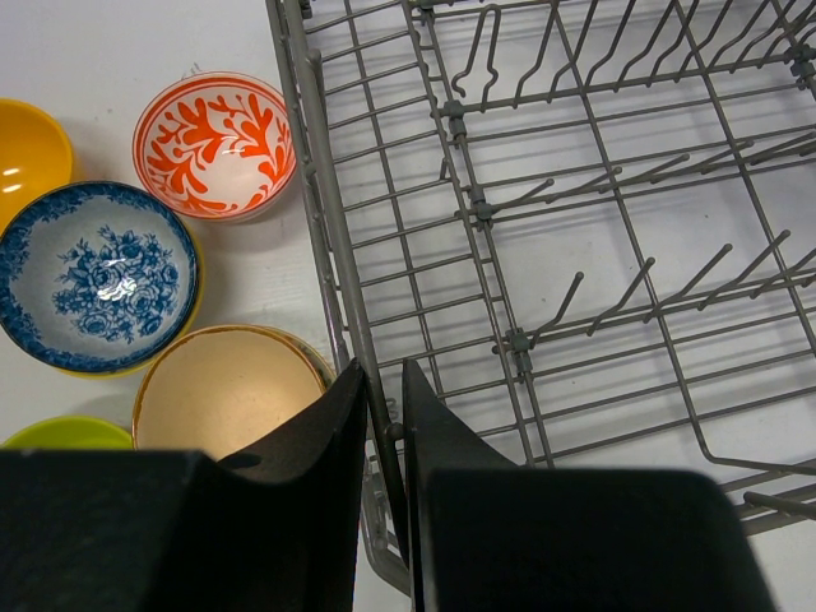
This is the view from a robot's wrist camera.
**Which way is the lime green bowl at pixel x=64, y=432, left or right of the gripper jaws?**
Confirmed: left.

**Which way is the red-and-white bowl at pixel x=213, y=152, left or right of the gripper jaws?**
Confirmed: left.

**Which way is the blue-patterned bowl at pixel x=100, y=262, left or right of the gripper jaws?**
Confirmed: left.

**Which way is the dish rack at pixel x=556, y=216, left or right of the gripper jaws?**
Confirmed: right.

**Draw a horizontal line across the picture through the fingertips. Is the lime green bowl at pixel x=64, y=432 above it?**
No.

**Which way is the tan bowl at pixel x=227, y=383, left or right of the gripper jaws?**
Confirmed: left.

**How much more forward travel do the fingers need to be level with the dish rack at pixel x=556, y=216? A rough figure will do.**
Approximately 23 centimeters.

